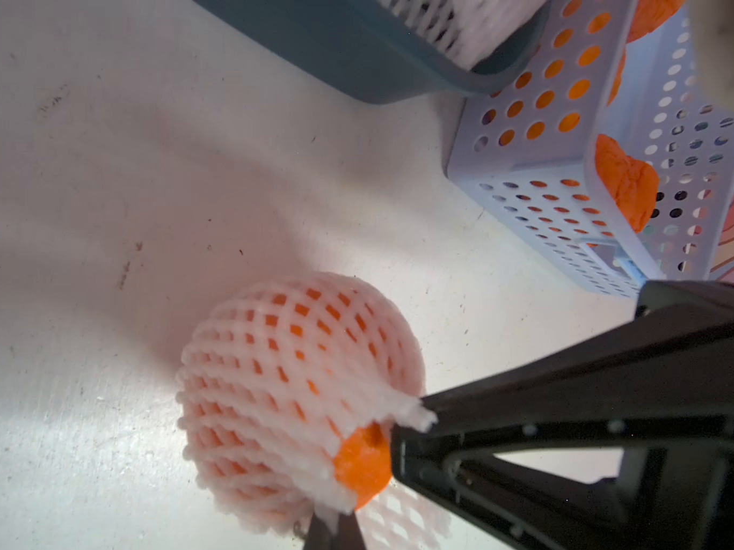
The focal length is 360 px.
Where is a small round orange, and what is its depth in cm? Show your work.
Location: (362, 463)
Edges: (341, 483), (389, 444)
Apparent span = sqrt((389 - 341)^2 + (483 - 444)^2) = 62 px
True span: about 1.7 cm
Depth = focal length * true span / apparent span = 360 * 1.7 / 62 = 9.9 cm
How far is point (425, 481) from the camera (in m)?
0.098
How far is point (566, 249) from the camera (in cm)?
25.4
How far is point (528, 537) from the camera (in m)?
0.092
